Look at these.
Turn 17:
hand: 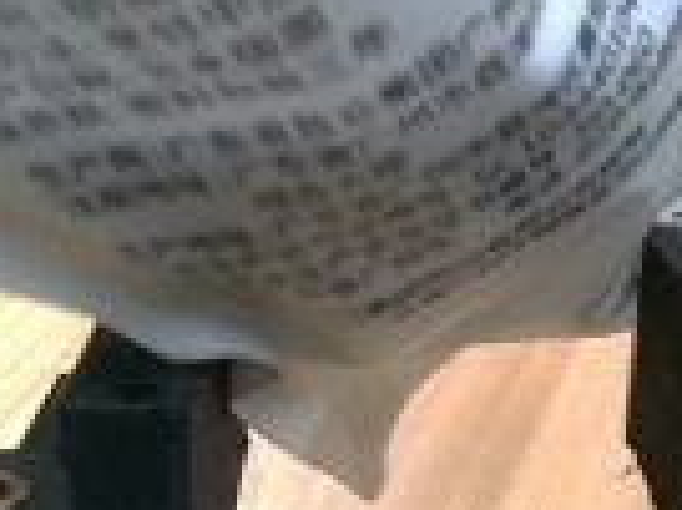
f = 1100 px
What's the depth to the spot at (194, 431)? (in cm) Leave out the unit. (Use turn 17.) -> 7.9
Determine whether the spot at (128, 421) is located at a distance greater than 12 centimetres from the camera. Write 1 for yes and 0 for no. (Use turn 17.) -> 0
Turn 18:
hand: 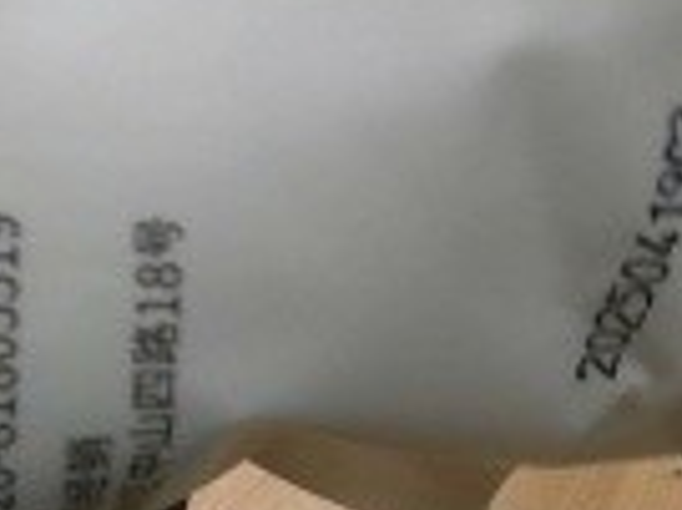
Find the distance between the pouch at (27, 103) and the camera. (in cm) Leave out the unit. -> 6.6
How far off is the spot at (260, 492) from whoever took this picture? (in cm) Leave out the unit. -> 19.9
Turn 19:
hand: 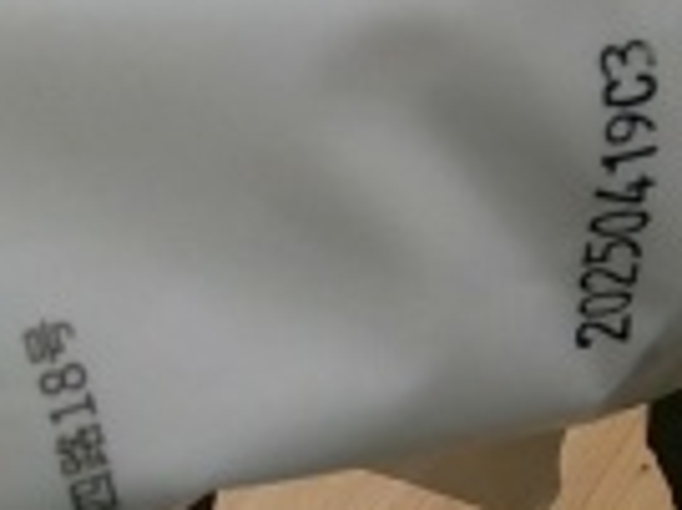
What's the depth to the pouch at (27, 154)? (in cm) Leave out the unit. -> 5.6
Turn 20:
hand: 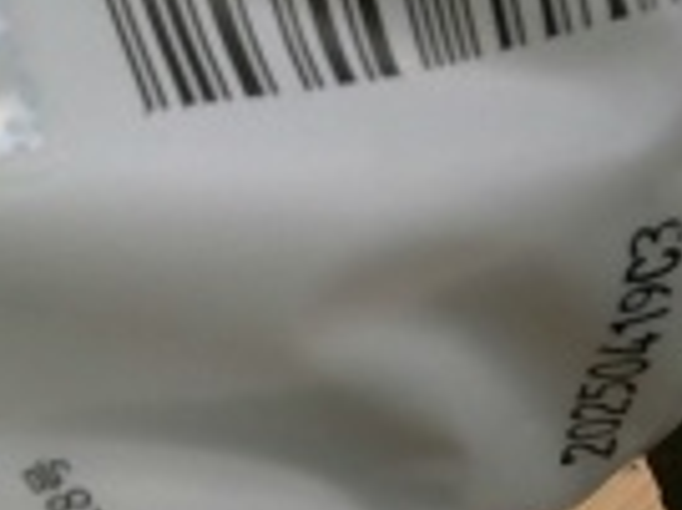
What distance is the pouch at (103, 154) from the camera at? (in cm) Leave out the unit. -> 5.9
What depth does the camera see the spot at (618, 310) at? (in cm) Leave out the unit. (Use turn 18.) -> 7.4
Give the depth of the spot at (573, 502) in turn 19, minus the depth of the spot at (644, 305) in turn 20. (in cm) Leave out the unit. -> 17.6
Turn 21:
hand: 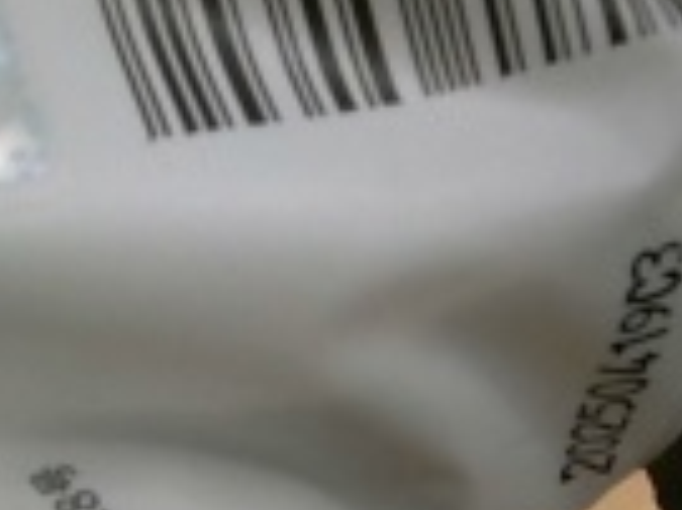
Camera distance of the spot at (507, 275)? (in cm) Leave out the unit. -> 6.4
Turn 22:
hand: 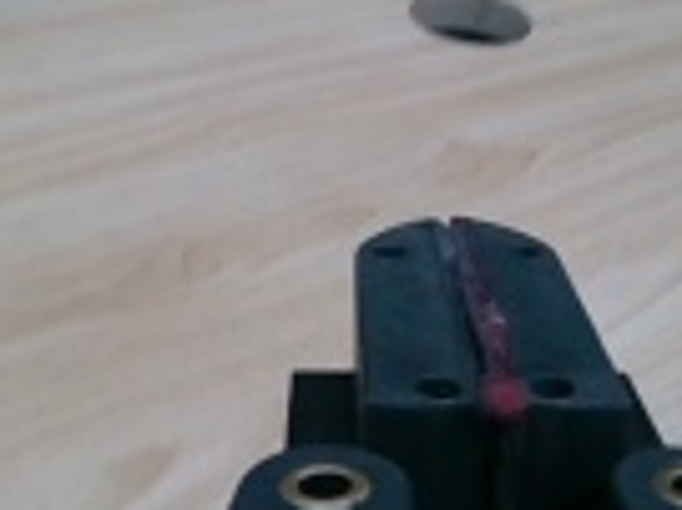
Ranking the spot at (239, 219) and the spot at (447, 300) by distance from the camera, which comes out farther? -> spot at (239, 219)
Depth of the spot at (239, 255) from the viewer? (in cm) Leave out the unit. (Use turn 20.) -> 6.1
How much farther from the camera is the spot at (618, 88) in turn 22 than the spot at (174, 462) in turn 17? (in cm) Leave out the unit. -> 33.2
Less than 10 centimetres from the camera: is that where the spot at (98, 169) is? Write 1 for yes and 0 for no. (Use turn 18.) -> 1
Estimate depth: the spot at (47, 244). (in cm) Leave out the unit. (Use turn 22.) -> 30.1
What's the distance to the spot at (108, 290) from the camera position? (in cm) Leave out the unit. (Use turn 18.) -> 7.1
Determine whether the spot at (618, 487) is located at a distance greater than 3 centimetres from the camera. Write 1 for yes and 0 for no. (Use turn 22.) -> 1
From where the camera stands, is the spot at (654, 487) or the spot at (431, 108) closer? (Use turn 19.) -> spot at (431, 108)
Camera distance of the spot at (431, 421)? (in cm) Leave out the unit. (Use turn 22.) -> 8.0
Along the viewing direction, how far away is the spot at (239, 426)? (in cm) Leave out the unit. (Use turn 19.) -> 6.2
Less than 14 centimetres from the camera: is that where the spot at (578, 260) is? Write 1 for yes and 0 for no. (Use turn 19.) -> 1
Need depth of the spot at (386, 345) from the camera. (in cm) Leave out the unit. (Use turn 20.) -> 6.5
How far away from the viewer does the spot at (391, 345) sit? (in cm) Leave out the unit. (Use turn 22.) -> 9.0
